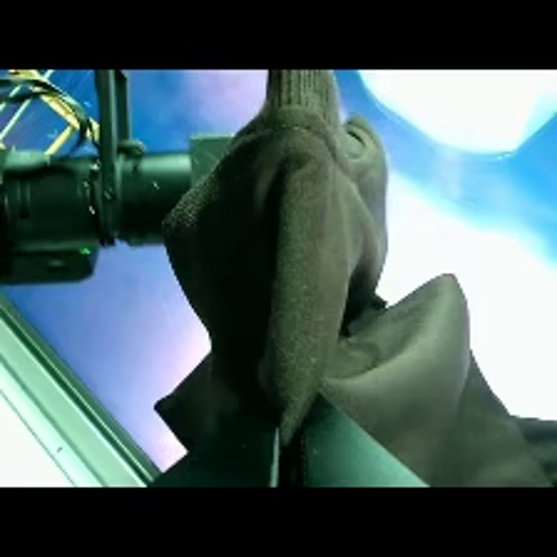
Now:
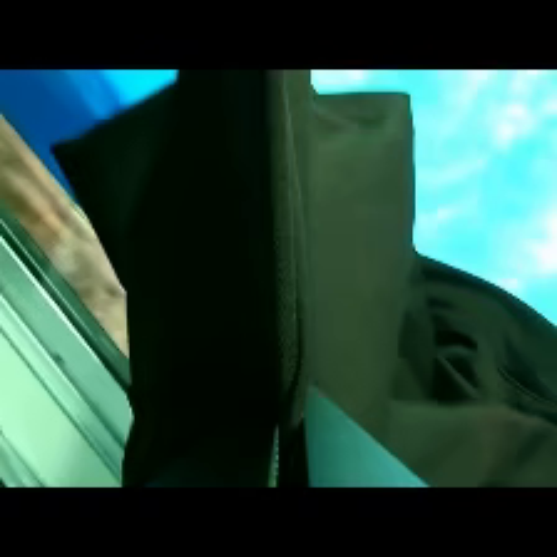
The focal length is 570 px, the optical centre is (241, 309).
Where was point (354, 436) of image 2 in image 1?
on the gripper
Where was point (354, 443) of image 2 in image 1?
on the gripper
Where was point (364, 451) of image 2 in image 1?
on the gripper
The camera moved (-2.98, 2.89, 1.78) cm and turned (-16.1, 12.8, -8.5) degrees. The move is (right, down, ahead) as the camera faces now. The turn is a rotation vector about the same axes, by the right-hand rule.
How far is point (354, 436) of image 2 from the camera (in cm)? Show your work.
Same point in image 1: it moves with the camera, so can't triangulate
Depth by eye ≈ 12.5 cm
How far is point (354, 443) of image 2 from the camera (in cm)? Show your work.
Same point in image 1: it moves with the camera, so can't triangulate
Depth by eye ≈ 12.1 cm
